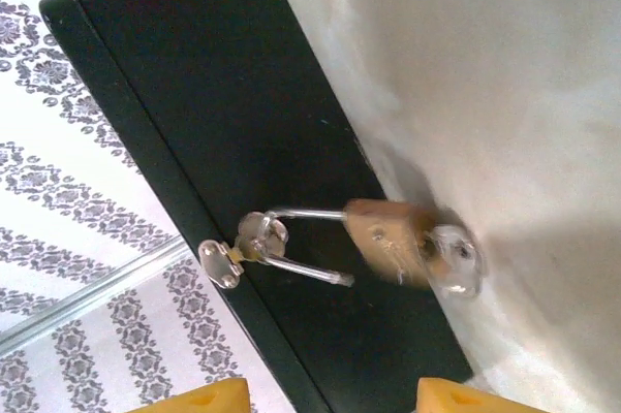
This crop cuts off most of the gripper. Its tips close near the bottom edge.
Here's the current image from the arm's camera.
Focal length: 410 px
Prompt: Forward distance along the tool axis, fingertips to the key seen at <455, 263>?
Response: About 0.032 metres.

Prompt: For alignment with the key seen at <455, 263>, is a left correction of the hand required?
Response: Nope.

